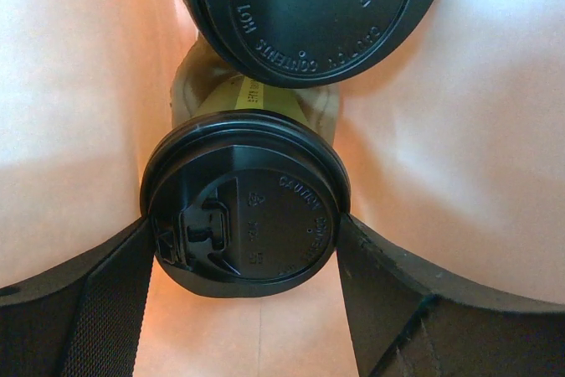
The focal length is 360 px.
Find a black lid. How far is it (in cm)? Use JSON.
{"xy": [244, 194], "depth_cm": 13.7}
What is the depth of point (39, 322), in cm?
6.3
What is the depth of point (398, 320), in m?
0.086
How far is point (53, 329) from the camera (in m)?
0.068
